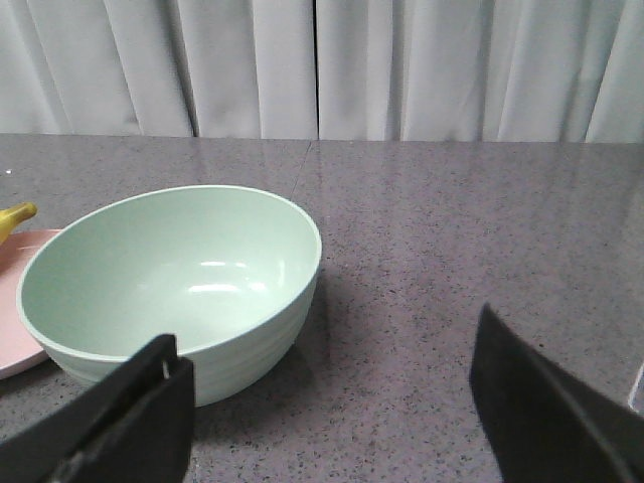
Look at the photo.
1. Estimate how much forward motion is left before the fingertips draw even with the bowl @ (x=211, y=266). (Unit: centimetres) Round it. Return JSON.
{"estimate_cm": 30}
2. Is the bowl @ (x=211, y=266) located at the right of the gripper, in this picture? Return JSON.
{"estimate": false}
